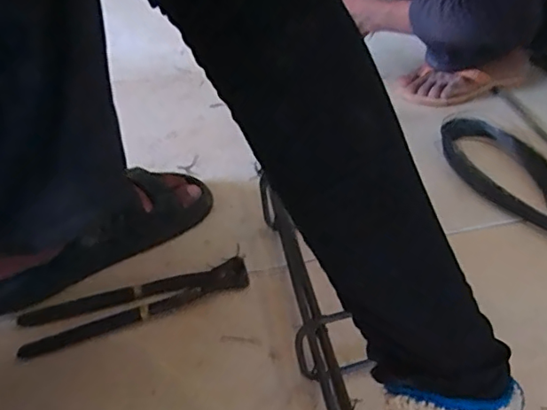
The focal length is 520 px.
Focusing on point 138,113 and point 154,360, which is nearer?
point 154,360

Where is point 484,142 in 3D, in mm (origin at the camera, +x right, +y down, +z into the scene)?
(302, -89, 717)

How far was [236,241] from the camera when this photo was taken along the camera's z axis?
0.633 m

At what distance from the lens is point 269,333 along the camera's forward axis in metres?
0.517

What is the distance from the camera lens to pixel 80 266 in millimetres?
603

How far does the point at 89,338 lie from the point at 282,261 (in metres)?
0.206

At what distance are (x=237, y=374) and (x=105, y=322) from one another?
152 millimetres

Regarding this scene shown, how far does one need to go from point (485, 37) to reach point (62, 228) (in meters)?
0.569

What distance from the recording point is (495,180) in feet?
2.044

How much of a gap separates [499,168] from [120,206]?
1.514 ft

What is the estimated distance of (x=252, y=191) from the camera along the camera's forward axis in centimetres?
69.6

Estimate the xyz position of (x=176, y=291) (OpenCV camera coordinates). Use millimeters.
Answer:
(-96, 92, 565)

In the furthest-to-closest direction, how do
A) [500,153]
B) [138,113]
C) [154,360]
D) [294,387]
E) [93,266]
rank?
[138,113]
[500,153]
[93,266]
[154,360]
[294,387]

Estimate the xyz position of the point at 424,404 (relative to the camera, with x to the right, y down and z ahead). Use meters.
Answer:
(0.064, 0.086, 0.211)

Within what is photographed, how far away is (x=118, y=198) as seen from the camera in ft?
1.920

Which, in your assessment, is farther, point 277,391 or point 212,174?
point 212,174

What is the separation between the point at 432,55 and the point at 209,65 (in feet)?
1.920

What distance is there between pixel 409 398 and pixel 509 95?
29.63 inches

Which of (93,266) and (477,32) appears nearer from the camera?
(93,266)

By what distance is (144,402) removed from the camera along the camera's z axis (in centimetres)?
48.5

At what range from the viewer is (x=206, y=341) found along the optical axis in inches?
20.58

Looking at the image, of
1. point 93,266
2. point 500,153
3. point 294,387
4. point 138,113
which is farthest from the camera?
point 138,113

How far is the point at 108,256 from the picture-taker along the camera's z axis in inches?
24.33
